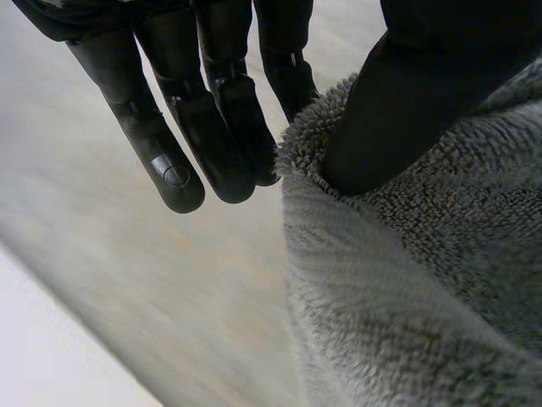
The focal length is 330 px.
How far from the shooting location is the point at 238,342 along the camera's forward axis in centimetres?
53.4

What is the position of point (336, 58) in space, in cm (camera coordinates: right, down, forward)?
(11.6, -26.5, 59.2)

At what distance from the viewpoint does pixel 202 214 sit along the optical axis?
59.5 centimetres

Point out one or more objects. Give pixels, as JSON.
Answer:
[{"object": "towel", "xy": [406, 297]}]

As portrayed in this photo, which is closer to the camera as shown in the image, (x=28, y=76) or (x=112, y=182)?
(x=112, y=182)

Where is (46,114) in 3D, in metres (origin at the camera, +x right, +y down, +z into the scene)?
(-0.510, -0.207, 0.744)

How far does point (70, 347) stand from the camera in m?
0.591

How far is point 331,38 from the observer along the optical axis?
1.975 ft

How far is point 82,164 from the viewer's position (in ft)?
2.261

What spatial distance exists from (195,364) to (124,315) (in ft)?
0.534

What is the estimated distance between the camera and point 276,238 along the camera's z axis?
553mm

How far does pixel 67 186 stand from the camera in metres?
0.688

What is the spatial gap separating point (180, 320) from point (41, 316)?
277 mm

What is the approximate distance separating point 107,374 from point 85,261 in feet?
0.693

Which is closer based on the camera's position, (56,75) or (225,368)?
(225,368)

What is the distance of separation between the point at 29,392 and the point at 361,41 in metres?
0.846

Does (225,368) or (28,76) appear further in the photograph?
(28,76)

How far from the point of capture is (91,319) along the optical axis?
2.010ft
